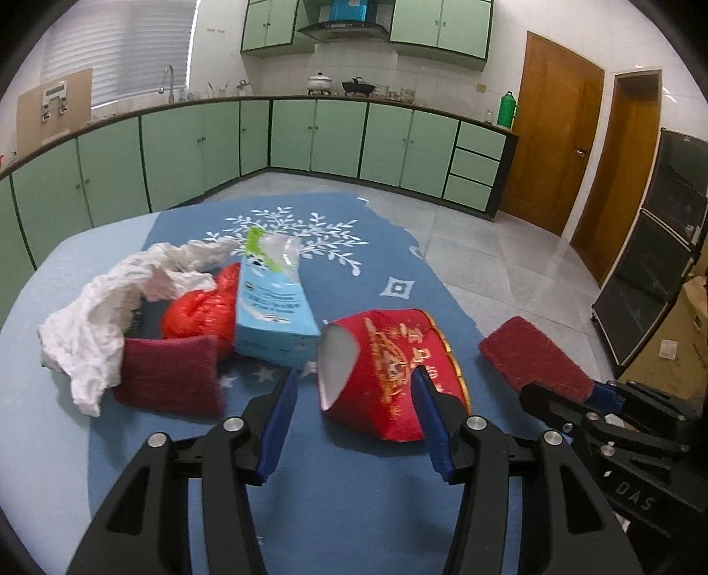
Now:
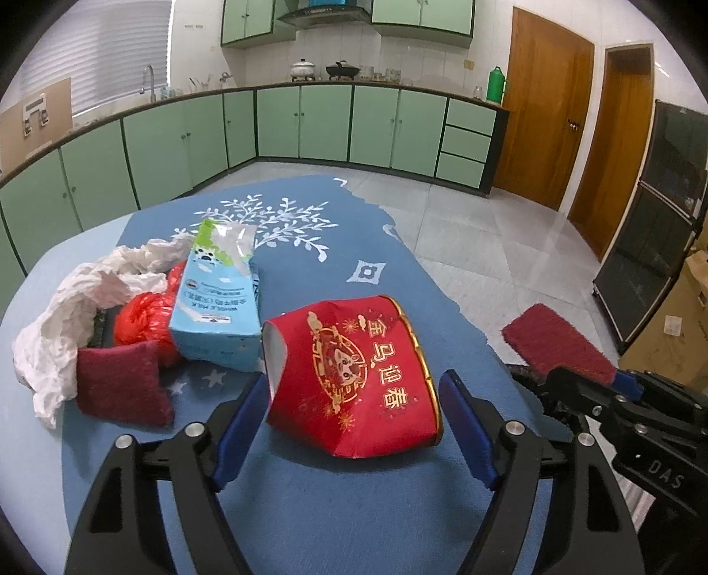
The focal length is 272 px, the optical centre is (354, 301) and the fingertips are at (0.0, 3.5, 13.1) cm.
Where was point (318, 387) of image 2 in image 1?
[376, 380]
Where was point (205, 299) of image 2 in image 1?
[262, 300]
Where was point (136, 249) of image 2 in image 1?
[177, 248]
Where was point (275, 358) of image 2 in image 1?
[333, 357]
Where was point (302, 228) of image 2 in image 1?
[334, 243]
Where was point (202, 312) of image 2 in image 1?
[263, 312]
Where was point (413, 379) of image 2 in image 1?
[447, 378]
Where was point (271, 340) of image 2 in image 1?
[328, 341]
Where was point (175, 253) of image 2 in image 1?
[215, 256]
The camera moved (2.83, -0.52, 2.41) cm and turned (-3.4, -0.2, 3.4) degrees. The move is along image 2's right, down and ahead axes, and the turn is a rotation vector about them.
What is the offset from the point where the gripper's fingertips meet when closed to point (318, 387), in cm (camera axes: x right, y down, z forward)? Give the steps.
In image 1: (376, 380)
Lens distortion: small
Without the rotation = (376, 380) rotated by (3.4, 0.2, -3.4) degrees = (381, 361)
Disparity in x = 381 - 318 = 63 px
Pixels from centre = 381 - 354 = 27 px
Depth = (focal length · move right - pixels from centre · move ahead) / disparity = (272 · 2.83 - 27 · 2.41) / 63 = (769.76 - 65.07) / 63 = 704.69 / 63 = 11.2 cm
Right of the camera ≈ -1.6 cm
Down from the camera ≈ 3.7 cm
From the fingertips = (right, down, depth) - fingertips = (-1.6, 3.7, 11.2) - (0.0, 3.5, 13.1) = (-1.6, 0.2, -1.9) cm
Would closing now pinch that exact spot? yes
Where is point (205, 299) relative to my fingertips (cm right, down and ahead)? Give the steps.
In image 1: (262, 300)
Lens distortion: too large to triangulate
Depth by eye ≈ 13.6 cm
Right of the camera ≈ -8.4 cm
Down from the camera ≈ -0.1 cm
From the fingertips = (right, down, depth) - fingertips = (-8.4, -0.1, 13.6) - (0.0, 3.5, 13.1) = (-8.4, -3.6, 0.5) cm
Would closing now pinch that exact spot? no
